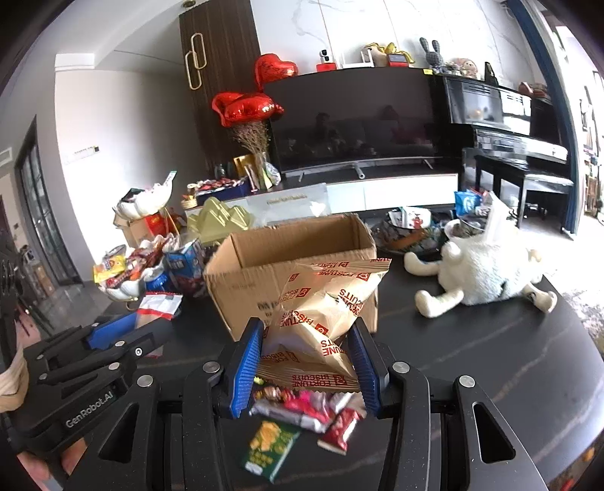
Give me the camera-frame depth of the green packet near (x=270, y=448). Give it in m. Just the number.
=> 0.20
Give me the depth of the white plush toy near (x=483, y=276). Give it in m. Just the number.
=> 0.30
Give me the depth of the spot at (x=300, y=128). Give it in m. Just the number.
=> 1.43
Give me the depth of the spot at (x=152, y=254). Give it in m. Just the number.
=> 0.48
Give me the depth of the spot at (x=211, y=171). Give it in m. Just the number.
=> 1.74
